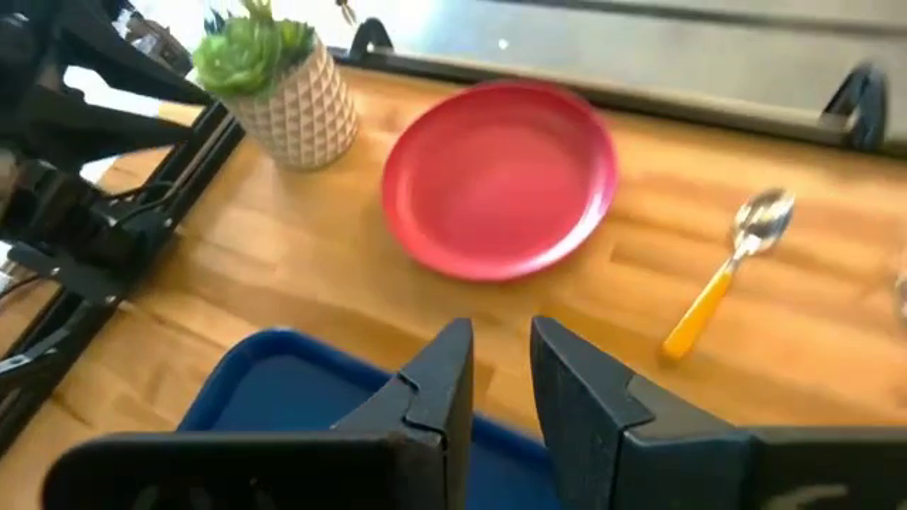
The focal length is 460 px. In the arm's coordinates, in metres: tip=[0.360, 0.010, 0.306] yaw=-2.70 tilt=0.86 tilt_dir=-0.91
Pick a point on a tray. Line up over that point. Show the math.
Tray: at (285, 384)
Where the gripper would land: (564, 446)
Error right in the picture: about -0.269 m
Error up in the picture: about 0.060 m
Picture right, in the arm's axes = (cos(yaw), sin(yaw)) = (cos(-2.70), sin(-2.70)) = (-0.904, -0.427)
Picture up, in the arm's axes = (-sin(yaw), cos(yaw)) = (0.427, -0.904)
Move = error right * picture right + error up * picture up = -0.269 * (-0.904, -0.427) + 0.060 * (0.427, -0.904) = (0.269, 0.061) m
Target = tip + move = (0.360, 0.010) + (0.269, 0.061) = (0.629, 0.071) m
Length of the move = sqrt(0.269^2 + 0.061^2) = 0.276 m
Already lined up (within 0.02 m)? 0.276 >= 0.02, so no
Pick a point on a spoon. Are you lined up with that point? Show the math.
Spoon: at (763, 214)
Where the gripper would land: (564, 446)
Error right in the picture: about 0.200 m
Error up in the picture: about 0.196 m
Picture right, in the arm's axes = (cos(yaw), sin(yaw)) = (cos(-2.70), sin(-2.70)) = (-0.904, -0.427)
Picture up, in the arm's axes = (-sin(yaw), cos(yaw)) = (0.427, -0.904)
Move = error right * picture right + error up * picture up = 0.200 * (-0.904, -0.427) + 0.196 * (0.427, -0.904) = (-0.097, -0.263) m
Target = tip + move = (0.360, 0.010) + (-0.097, -0.263) = (0.263, -0.253) m
Length of the move = sqrt((-0.097)^2 + (-0.263)^2) = 0.280 m
Lined up (within 0.02 m)? 0.280 >= 0.02, so no
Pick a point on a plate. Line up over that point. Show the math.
Plate: at (499, 183)
Where the gripper would land: (564, 446)
Error right in the picture: about -0.046 m
Error up in the picture: about 0.275 m
Picture right, in the arm's axes = (cos(yaw), sin(yaw)) = (cos(-2.70), sin(-2.70)) = (-0.904, -0.427)
Picture up, in the arm's axes = (-sin(yaw), cos(yaw)) = (0.427, -0.904)
Move = error right * picture right + error up * picture up = -0.046 * (-0.904, -0.427) + 0.275 * (0.427, -0.904) = (0.159, -0.229) m
Target = tip + move = (0.360, 0.010) + (0.159, -0.229) = (0.519, -0.219) m
Length of the move = sqrt(0.159^2 + (-0.229)^2) = 0.279 m
Already lined up (within 0.02 m)? 0.279 >= 0.02, so no
